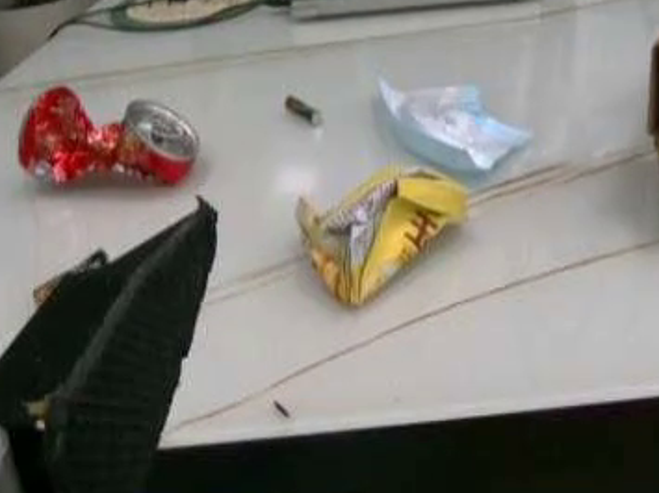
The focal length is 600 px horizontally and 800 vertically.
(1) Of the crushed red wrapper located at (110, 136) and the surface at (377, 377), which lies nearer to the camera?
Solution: Pretty sure it's the surface at (377, 377).
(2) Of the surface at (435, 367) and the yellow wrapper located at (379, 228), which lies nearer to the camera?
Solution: Pretty sure it's the surface at (435, 367).
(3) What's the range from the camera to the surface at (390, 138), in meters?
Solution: It's about 0.472 m away.
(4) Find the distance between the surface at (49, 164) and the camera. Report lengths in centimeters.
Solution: About 46.5 cm.
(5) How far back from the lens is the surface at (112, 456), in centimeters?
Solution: The depth is 8.5 cm.
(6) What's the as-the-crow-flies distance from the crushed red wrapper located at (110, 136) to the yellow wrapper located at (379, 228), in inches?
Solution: ~9.5 in
